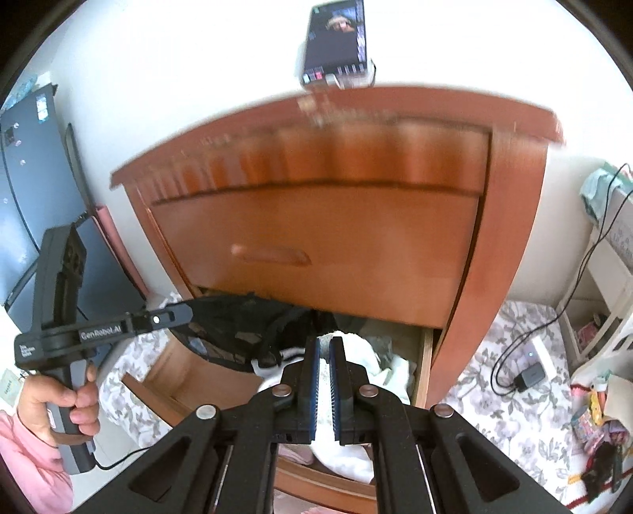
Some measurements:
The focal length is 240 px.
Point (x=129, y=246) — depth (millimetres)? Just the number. 1215
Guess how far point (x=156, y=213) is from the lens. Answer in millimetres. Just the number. 267
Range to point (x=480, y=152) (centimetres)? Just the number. 11.2
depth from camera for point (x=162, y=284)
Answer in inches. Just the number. 52.7
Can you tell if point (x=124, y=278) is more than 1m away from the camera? Yes
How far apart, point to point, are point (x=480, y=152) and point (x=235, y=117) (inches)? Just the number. 6.3
